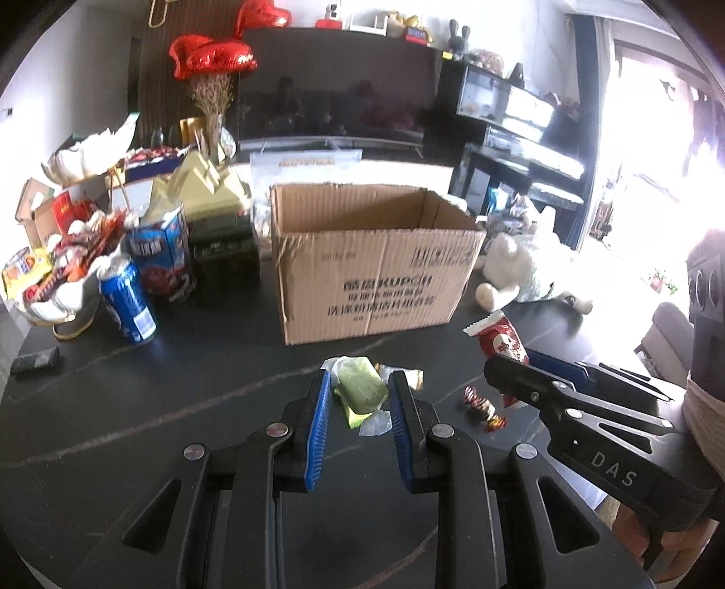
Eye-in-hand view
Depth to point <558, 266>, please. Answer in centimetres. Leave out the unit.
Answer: 42.3
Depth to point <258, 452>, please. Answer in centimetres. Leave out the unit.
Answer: 6.8
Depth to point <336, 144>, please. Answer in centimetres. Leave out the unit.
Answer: 144.3
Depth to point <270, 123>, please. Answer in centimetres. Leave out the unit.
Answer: 124.9
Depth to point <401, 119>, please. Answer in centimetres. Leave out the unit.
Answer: 142.7
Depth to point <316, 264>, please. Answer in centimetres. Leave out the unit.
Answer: 25.6
